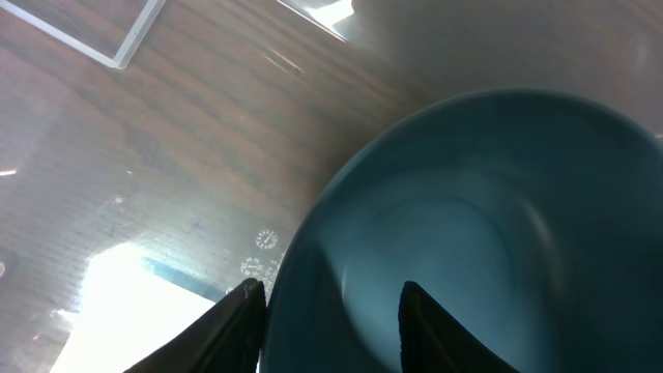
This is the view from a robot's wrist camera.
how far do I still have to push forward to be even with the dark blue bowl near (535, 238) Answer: 64 mm
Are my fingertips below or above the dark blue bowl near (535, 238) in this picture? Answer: below
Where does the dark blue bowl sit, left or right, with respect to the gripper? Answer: right
